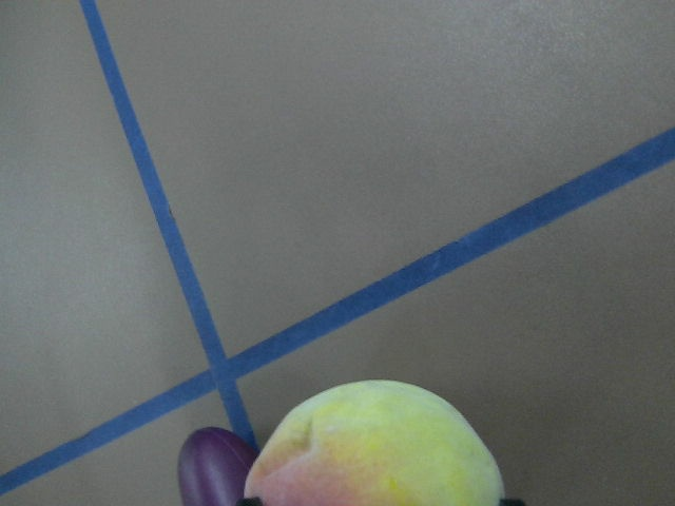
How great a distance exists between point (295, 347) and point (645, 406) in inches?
5.14

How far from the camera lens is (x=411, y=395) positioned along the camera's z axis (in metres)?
0.156

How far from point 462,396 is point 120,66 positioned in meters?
0.244

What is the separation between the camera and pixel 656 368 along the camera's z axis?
0.160m

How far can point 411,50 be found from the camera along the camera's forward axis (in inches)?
8.02

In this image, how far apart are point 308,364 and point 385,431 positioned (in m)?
0.073

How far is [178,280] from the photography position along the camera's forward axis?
23.9 cm

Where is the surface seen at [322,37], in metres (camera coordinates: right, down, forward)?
(-0.007, -0.097, 0.221)

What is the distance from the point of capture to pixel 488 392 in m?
0.179

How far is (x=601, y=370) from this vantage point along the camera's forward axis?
0.166m

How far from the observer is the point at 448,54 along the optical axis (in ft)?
0.648

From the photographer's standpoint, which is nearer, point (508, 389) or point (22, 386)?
point (508, 389)

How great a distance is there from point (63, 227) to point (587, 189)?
263 mm

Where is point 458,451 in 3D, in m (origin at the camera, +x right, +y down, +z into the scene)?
(0.035, 0.058, 0.141)

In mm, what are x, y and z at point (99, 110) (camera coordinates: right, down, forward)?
(-133, -79, 272)

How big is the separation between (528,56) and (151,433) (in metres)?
0.238

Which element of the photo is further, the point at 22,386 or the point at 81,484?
the point at 22,386

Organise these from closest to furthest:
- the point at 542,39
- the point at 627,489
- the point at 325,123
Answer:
the point at 627,489
the point at 542,39
the point at 325,123

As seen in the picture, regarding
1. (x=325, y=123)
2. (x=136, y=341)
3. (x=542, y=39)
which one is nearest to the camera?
(x=542, y=39)

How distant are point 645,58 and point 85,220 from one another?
0.886 feet

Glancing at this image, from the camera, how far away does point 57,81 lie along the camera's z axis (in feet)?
0.941

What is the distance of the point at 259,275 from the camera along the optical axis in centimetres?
22.1

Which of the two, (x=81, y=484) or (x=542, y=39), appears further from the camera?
(x=81, y=484)
